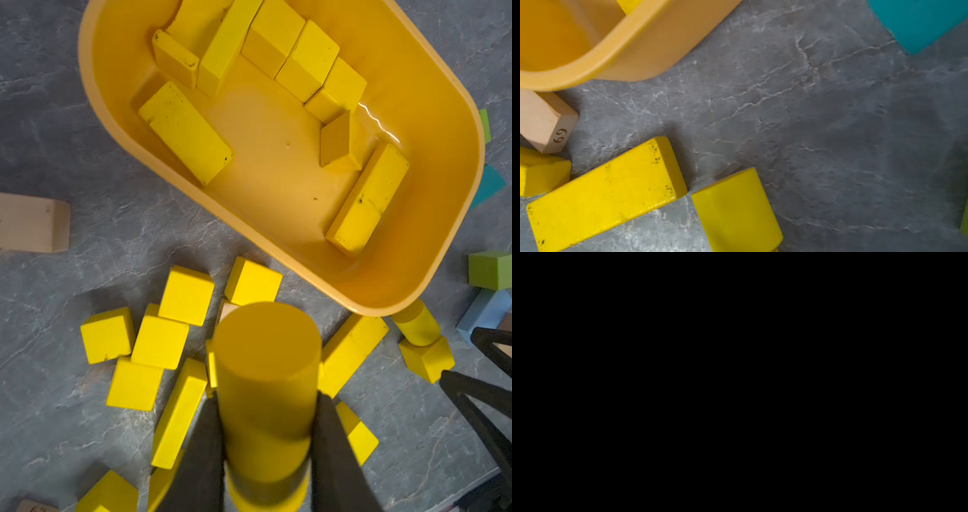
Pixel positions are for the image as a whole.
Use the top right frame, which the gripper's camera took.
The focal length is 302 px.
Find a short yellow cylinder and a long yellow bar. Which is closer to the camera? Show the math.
Short yellow cylinder: pixel (736, 219), depth ~ 11.8 cm
Long yellow bar: pixel (606, 195), depth ~ 15.1 cm
Depths: 11.8 < 15.1
Closer: short yellow cylinder
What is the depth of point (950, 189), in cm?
11.9
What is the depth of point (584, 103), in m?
0.172
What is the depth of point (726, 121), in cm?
14.6
